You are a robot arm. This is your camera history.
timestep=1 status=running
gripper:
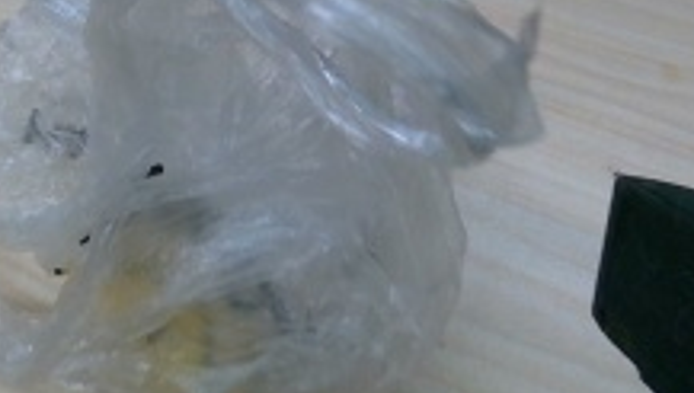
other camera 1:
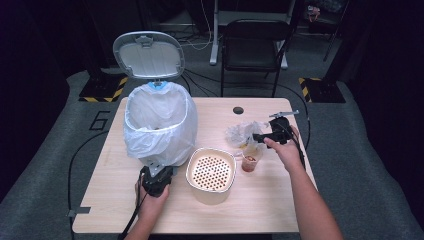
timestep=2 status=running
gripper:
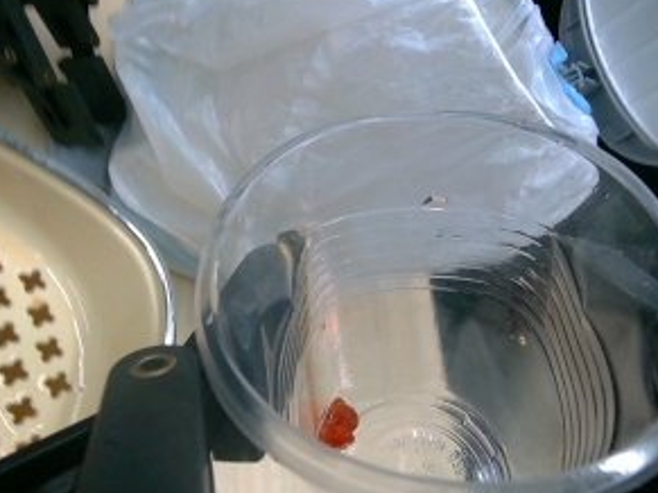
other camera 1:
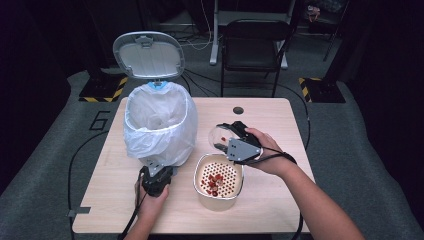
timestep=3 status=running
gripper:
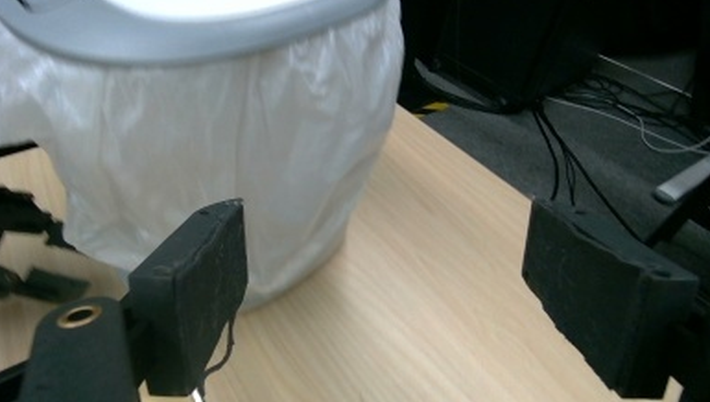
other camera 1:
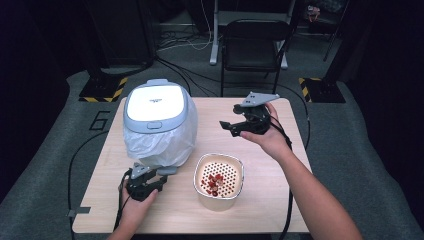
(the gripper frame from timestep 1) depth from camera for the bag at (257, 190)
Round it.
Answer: Seen from the camera, the bag at (257, 190) lies at a depth of 12 centimetres.
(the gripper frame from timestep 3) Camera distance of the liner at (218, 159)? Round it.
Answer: The distance from the camera to the liner at (218, 159) is 20 centimetres.
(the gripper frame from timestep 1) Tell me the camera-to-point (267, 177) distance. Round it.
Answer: The depth of point (267, 177) is 12 centimetres.
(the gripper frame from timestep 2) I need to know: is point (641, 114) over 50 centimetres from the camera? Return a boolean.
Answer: False
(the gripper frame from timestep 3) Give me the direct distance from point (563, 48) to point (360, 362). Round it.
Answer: The estimated distance from point (360, 362) to point (563, 48) is 170 centimetres.
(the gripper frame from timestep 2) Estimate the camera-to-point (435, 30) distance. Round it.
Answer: Point (435, 30) has a depth from the camera of 16 centimetres.
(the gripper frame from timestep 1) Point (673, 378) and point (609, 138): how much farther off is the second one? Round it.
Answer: The camera's distance to point (609, 138) is greater than its distance to point (673, 378) by 13 centimetres.
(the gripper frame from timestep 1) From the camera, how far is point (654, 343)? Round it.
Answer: The z-distance from the camera to point (654, 343) is 9 centimetres.
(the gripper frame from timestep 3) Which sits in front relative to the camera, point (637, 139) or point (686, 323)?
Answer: Between point (637, 139) and point (686, 323), the lens is nearest to point (686, 323).
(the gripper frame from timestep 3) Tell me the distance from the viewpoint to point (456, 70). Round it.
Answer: Point (456, 70) has a depth from the camera of 182 centimetres.
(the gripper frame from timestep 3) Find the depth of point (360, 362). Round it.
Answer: From the lens, point (360, 362) is about 33 centimetres away.
